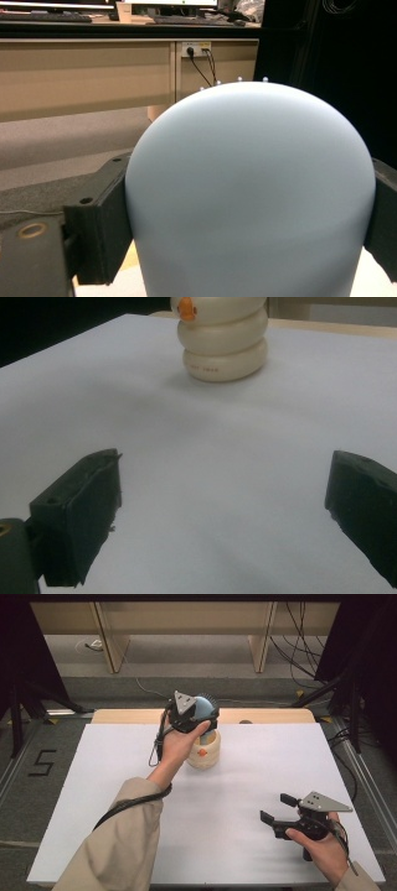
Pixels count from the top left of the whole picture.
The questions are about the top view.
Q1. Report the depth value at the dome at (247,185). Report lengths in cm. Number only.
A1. 7.0

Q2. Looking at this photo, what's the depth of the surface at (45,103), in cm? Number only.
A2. 137.5

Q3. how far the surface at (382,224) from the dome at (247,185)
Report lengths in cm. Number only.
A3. 4.3

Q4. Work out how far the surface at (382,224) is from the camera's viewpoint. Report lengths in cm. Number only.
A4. 7.5

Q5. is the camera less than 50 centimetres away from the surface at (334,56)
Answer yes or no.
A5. no

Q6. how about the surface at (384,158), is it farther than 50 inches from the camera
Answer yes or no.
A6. no

